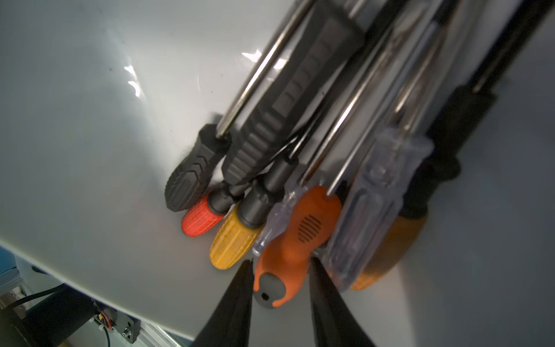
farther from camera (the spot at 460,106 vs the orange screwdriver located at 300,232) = orange screwdriver located at 300,232
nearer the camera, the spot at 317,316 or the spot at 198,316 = spot at 317,316
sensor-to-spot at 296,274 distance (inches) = 4
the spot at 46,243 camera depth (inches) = 3
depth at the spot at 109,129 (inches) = 4
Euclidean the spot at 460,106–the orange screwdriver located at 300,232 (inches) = 3
